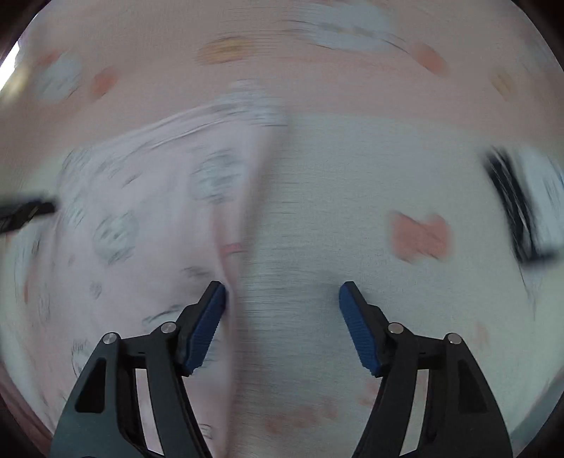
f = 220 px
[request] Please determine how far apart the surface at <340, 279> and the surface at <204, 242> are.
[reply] 8.9 cm
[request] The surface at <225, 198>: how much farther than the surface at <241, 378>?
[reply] 3.0 cm
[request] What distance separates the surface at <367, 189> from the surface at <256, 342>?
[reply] 13.0 cm
